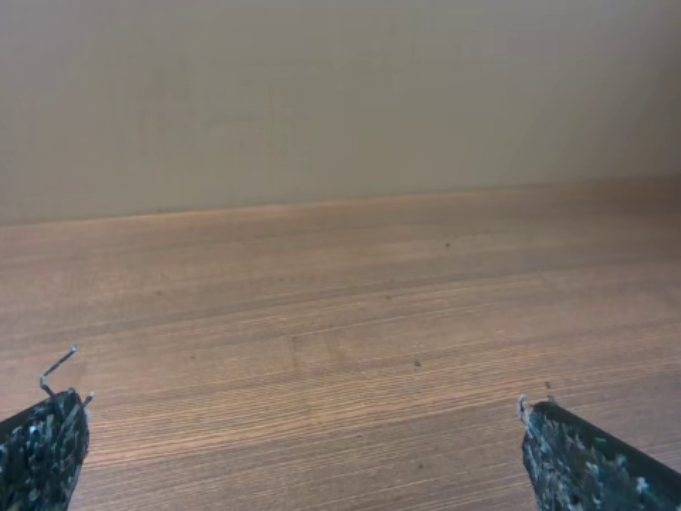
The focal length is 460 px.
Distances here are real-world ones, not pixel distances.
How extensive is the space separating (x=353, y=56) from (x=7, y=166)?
1.438 ft

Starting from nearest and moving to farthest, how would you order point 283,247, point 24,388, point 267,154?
point 24,388, point 283,247, point 267,154

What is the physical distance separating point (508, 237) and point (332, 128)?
0.262m

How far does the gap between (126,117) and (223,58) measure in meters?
0.134

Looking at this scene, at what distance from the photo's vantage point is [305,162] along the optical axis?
62.0cm

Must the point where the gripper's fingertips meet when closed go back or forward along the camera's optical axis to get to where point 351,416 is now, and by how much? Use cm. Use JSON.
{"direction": "forward", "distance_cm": 22.4}

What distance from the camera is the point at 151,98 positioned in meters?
0.531

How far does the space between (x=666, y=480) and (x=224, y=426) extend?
0.926ft

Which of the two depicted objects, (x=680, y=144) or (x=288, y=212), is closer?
(x=288, y=212)

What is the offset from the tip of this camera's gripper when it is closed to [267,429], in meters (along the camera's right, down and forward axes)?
(-0.042, 0.082, 0.210)

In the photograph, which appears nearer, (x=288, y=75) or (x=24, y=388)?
(x=24, y=388)

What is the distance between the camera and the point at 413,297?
451mm

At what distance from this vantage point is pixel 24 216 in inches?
21.73

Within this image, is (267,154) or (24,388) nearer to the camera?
(24,388)

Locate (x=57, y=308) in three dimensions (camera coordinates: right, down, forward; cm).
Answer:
(-26.1, 4.9, 40.7)

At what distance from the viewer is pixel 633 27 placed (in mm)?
652

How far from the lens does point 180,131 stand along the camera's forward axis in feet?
1.829

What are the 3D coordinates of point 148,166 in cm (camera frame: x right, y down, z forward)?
(-24.3, -11.2, 56.7)

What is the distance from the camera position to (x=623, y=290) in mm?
479

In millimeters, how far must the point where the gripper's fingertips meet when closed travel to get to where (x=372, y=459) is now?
219

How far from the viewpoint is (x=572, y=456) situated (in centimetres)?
8.2

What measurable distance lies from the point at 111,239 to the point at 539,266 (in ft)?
1.599

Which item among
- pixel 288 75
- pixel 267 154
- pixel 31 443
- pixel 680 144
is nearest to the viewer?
pixel 31 443

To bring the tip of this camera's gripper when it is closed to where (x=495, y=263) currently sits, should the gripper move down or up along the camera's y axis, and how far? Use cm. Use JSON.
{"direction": "up", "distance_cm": 2.5}

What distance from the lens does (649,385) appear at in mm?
361

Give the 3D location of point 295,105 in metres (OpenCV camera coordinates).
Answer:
(-0.057, -0.189, 0.581)

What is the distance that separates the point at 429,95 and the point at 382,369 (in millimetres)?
408
